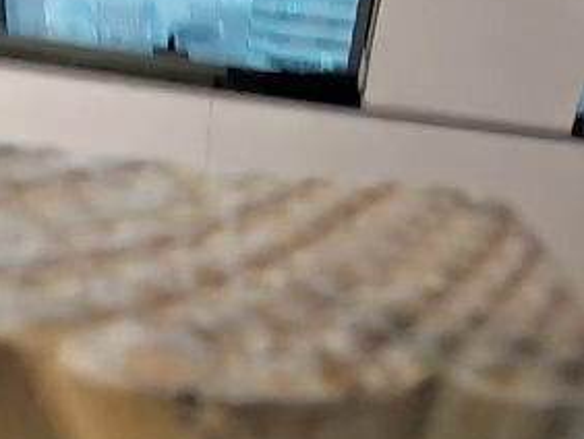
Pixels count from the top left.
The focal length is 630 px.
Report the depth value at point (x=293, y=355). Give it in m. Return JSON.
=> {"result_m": 0.052}
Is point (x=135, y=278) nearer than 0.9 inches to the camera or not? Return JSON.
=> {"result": false}
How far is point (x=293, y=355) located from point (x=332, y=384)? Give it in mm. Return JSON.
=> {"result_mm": 4}
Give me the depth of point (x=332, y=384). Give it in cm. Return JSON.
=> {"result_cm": 5.0}
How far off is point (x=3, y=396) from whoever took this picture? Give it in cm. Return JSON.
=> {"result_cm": 5.0}
